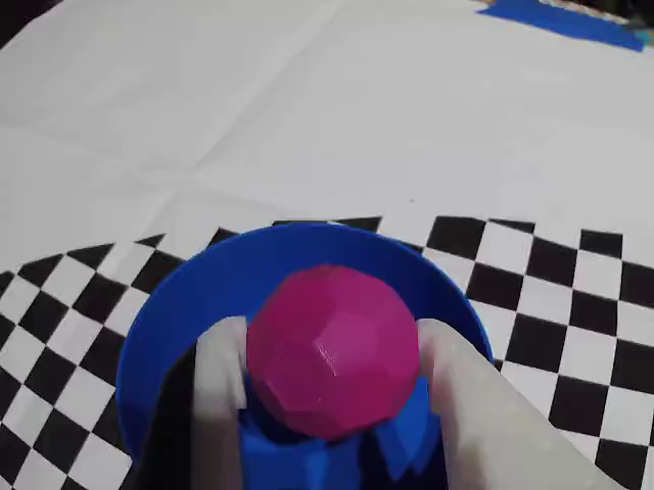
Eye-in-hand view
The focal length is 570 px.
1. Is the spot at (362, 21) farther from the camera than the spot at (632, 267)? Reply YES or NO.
YES.
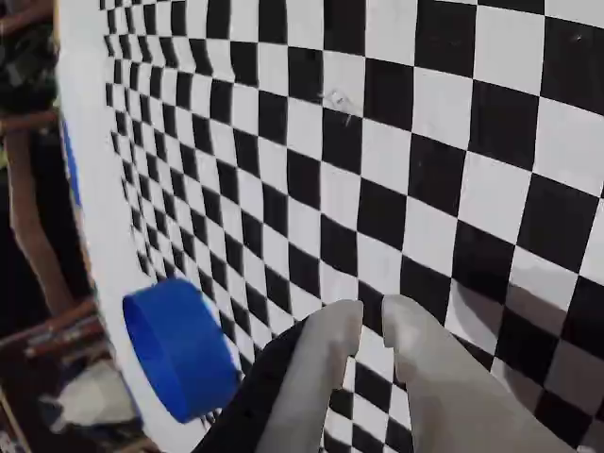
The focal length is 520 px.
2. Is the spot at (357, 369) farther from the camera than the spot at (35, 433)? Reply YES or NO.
NO.
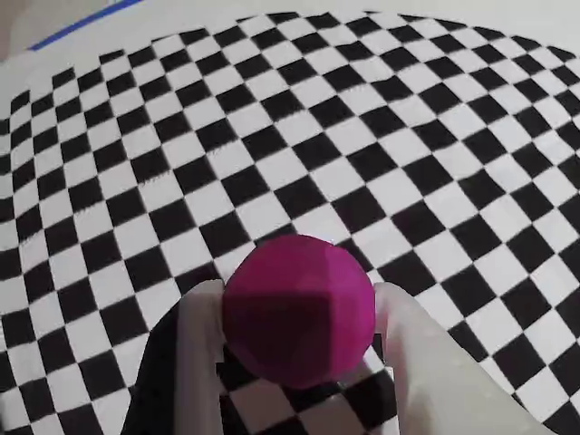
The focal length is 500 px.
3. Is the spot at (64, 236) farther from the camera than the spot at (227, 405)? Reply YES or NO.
YES.
